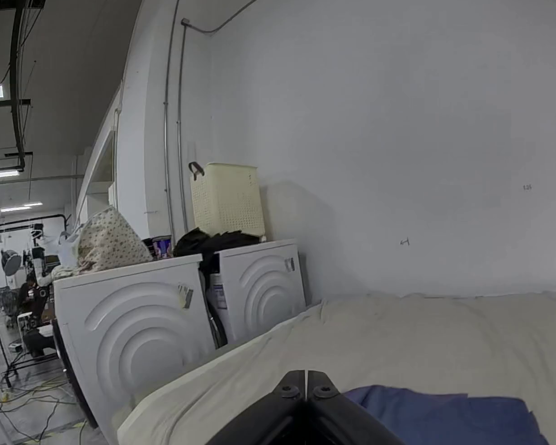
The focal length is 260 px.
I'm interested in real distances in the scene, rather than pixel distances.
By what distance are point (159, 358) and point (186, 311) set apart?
20.6cm

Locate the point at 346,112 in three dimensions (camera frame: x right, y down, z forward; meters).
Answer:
(0.377, -0.642, 1.375)

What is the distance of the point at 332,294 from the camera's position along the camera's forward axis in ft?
4.848

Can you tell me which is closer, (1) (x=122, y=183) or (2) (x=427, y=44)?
(2) (x=427, y=44)

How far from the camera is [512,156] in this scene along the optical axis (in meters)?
0.812

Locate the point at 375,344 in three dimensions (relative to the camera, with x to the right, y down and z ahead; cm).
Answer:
(27.8, 34.9, 64.6)

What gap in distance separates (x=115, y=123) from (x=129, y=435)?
3017mm

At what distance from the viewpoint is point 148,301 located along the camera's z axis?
2.614 ft

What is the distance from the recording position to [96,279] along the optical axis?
2.214ft

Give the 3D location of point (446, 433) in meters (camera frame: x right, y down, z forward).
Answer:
(0.258, 0.326, 0.246)

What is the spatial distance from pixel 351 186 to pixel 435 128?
0.554 metres

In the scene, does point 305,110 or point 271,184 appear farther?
point 271,184

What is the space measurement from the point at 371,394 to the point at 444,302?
0.675 meters

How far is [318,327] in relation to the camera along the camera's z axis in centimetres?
87.2

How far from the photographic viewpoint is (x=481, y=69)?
86.0 cm

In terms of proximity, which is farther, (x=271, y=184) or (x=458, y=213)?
(x=271, y=184)

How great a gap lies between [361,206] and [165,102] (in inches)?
70.61

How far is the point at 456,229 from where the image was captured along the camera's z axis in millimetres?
1008

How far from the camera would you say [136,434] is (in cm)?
37.8

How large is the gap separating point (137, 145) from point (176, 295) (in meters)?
1.541

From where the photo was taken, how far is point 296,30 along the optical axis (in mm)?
1587

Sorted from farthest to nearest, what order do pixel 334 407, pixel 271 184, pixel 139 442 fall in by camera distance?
pixel 271 184 > pixel 139 442 > pixel 334 407

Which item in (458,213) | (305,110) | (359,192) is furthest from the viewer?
(305,110)
